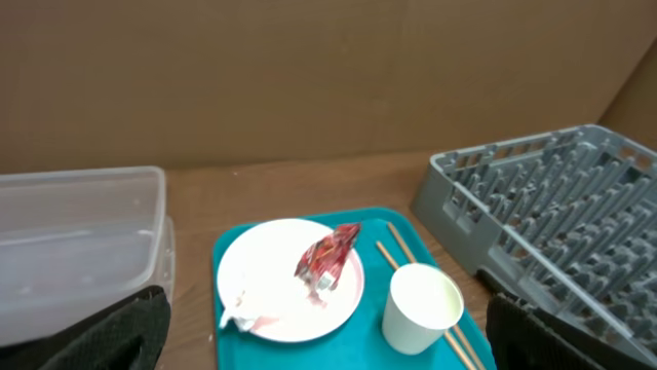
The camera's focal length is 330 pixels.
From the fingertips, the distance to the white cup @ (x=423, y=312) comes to 29.4 cm.
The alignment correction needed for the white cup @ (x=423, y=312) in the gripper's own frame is 10.0 cm to the right and 20.3 cm down.
